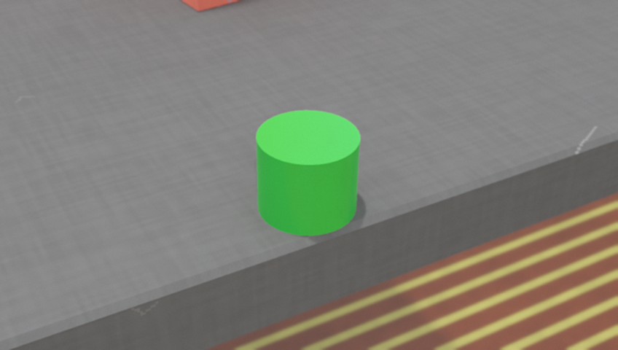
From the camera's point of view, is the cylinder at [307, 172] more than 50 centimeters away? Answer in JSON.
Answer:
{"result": false}
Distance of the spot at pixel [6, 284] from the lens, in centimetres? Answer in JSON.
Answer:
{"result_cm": 23.7}
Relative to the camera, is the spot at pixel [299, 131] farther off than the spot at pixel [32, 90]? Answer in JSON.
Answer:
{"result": false}
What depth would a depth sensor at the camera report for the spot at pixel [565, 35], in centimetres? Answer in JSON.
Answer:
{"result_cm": 37.9}
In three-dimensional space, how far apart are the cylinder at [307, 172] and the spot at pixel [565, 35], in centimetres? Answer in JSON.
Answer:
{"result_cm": 18.7}
